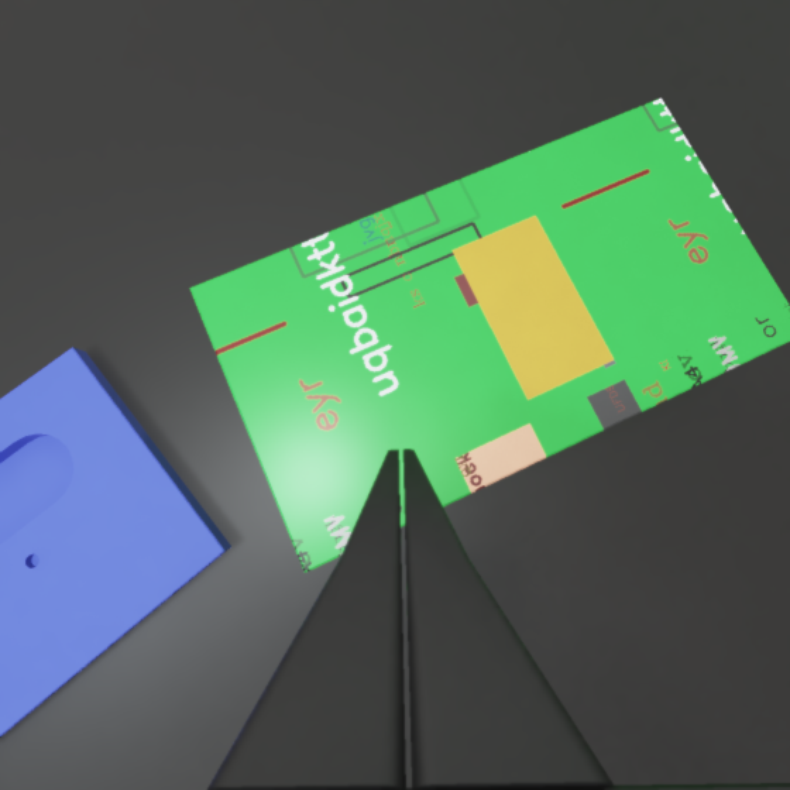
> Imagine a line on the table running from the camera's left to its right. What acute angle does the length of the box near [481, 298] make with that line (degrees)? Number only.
25
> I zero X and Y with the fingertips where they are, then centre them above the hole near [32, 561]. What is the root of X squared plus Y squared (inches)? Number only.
6.8
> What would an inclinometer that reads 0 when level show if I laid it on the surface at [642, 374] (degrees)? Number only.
0
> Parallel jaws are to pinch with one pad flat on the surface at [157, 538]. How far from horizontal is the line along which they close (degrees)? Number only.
90
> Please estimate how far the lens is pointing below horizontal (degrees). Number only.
81
